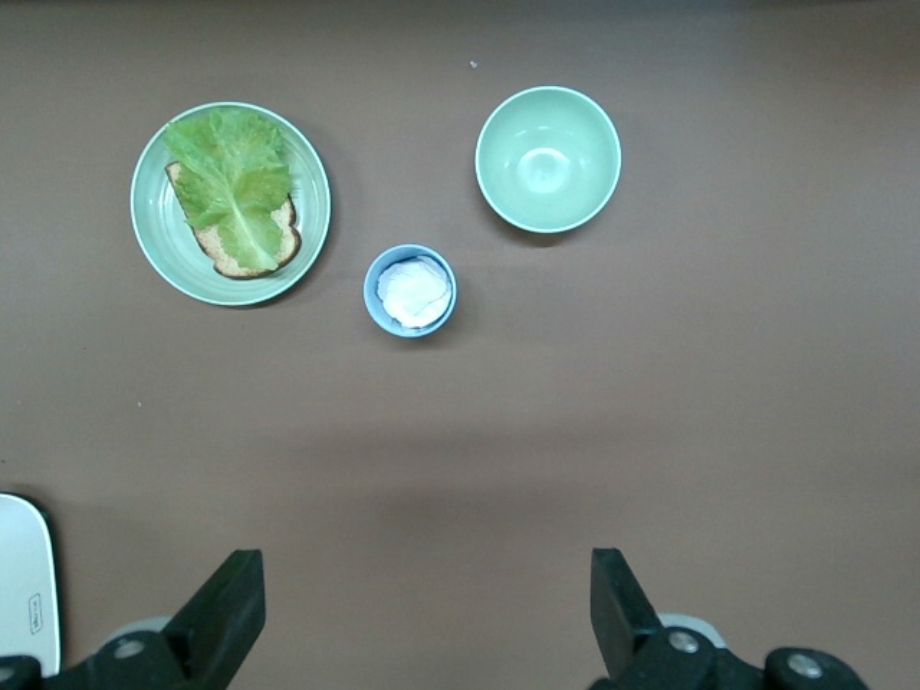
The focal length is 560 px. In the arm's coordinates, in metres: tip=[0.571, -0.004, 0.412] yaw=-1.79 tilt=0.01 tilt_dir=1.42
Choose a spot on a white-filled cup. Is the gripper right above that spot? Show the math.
White-filled cup: at (410, 289)
Where the gripper would land: (461, 375)
Error right in the image ≈ -0.045 m
Error up in the image ≈ 0.089 m
Image right, in the arm's axes = (cos(yaw), sin(yaw)) = (cos(-1.79), sin(-1.79)) = (-0.217, -0.976)
Image up, in the arm's axes = (-sin(yaw), cos(yaw)) = (0.976, -0.217)
Move = error right · image right + error up · image up = -0.045 · (-0.217, -0.976) + 0.089 · (0.976, -0.217) = (0.097, 0.025) m
Target = tip + move = (0.571, -0.004) + (0.097, 0.025) = (0.668, 0.021) m
Distance to move = √(0.097² + 0.025²) = 0.100 m
Lined up (within 0.02 m)? 0.100 ≥ 0.02, so no
